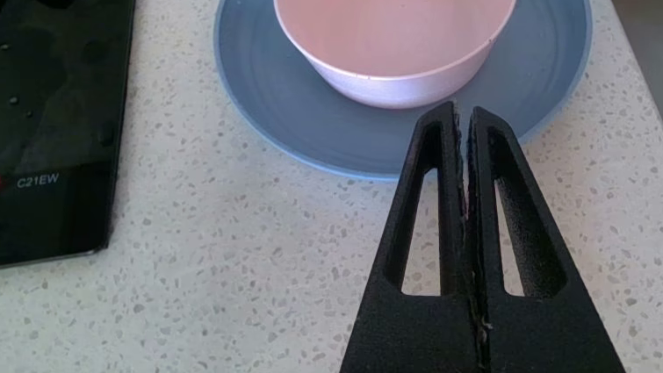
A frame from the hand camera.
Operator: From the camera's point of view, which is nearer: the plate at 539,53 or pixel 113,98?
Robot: The plate at 539,53
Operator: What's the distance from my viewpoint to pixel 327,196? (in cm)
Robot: Approximately 27 cm
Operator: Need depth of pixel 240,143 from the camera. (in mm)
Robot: Approximately 293 mm
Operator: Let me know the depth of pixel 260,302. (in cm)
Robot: Approximately 26 cm
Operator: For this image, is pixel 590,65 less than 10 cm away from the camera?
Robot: Nope
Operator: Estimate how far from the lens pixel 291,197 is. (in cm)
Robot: Approximately 28 cm
